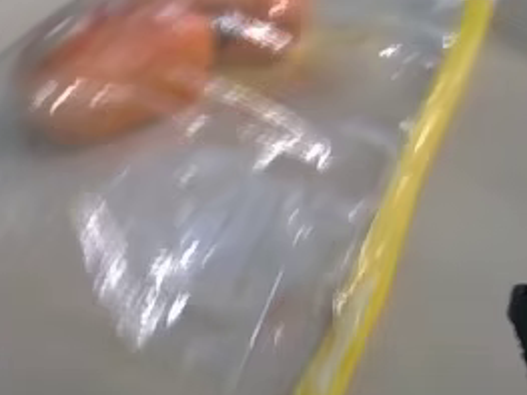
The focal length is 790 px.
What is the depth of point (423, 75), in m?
0.293
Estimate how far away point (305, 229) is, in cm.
23.3
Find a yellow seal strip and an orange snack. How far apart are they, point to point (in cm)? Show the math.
Yellow seal strip: pixel (321, 389), depth ≈ 19.1 cm
Orange snack: pixel (135, 65), depth ≈ 28.0 cm
Offset across the image ≈ 11.1 cm
Depth offset = 28.0 − 19.1 = 8.9 cm
Distance = √(offset across the image² + depth offset²) = √(11.1² + 8.9²) = 14.2 cm
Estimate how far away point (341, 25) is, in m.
0.324
